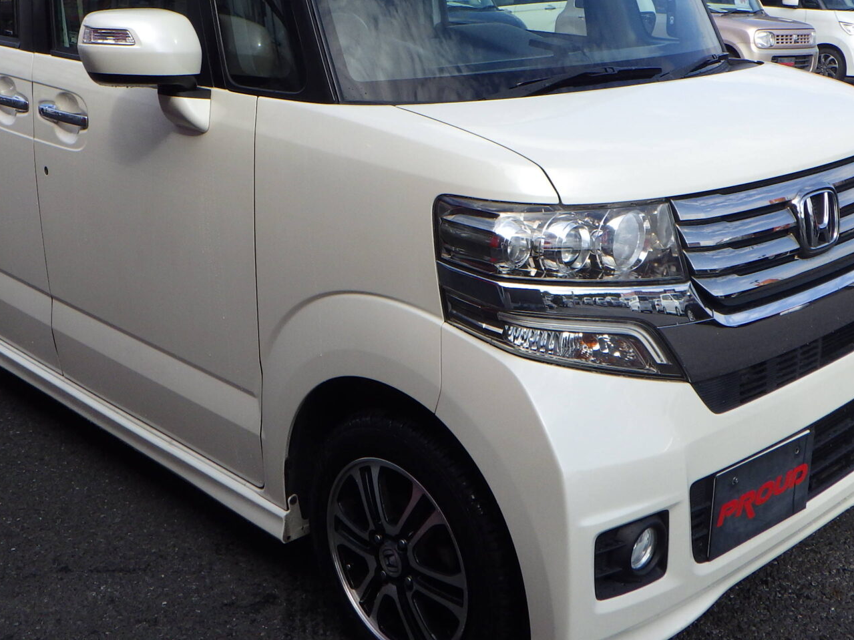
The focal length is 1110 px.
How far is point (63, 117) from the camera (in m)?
2.740
